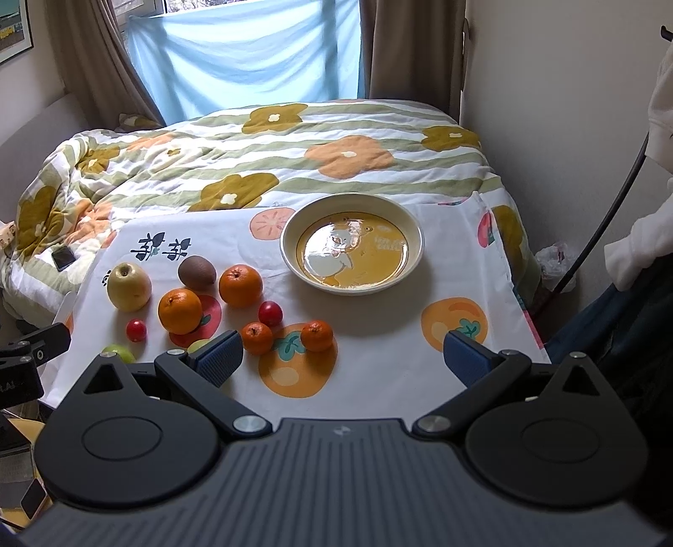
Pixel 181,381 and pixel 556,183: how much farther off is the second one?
Behind pixel 181,381, at a greater camera distance, sits pixel 556,183, by 0.737 meters.

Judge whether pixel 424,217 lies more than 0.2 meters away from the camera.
Yes

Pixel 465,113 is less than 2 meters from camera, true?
Yes

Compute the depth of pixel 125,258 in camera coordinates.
Pixel 125,258 lies at roughly 0.476 meters from the camera.

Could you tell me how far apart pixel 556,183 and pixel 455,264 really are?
Taking depth into account, pixel 556,183 and pixel 455,264 are 0.681 meters apart.

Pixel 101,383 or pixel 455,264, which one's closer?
Depth-wise, of pixel 455,264 and pixel 101,383, the nearer is pixel 101,383.

